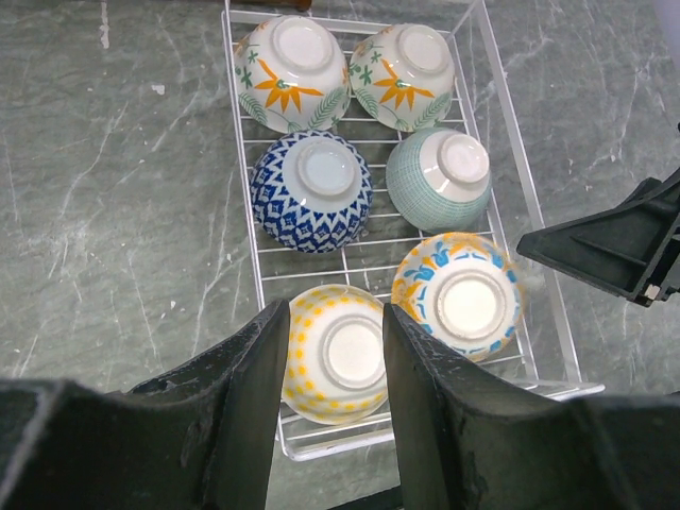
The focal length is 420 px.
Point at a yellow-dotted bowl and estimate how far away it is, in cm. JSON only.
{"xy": [334, 381], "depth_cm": 31.2}
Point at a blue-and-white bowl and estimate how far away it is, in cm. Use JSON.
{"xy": [310, 181], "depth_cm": 33.6}
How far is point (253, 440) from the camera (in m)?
0.090
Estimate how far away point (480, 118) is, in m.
0.530
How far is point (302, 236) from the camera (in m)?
0.356
